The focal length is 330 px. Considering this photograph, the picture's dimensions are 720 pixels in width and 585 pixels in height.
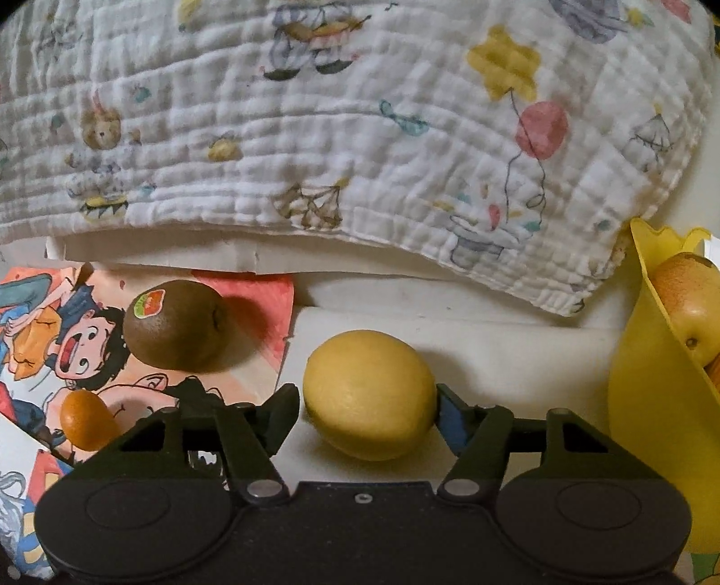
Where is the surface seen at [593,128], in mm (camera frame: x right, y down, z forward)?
(95, -75, 100)

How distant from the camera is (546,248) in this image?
145mm

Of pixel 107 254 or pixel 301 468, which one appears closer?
pixel 301 468

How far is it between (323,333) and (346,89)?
138mm

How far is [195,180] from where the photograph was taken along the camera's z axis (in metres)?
0.141

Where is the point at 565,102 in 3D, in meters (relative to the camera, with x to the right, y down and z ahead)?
(0.080, -0.082, 0.096)

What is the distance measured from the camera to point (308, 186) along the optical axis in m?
0.142

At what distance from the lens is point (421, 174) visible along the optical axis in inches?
5.16

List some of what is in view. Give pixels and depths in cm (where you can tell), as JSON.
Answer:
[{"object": "yellow lemon", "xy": [370, 394], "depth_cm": 12.7}, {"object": "yellow bowl", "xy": [653, 405]}, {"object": "quilted blanket", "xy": [315, 113], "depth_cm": 11.9}]

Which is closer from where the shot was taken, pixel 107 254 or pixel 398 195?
pixel 398 195

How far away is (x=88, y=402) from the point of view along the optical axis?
0.422 ft

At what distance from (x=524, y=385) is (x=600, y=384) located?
6.0cm

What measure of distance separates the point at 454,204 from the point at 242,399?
5.71 inches

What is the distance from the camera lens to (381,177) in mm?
135

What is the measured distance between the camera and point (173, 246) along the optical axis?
0.595 ft

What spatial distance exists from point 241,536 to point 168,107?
0.165 meters

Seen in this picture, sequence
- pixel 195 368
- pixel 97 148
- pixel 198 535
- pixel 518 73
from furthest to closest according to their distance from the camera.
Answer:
pixel 195 368 > pixel 97 148 > pixel 518 73 > pixel 198 535

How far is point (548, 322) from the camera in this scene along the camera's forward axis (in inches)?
8.15
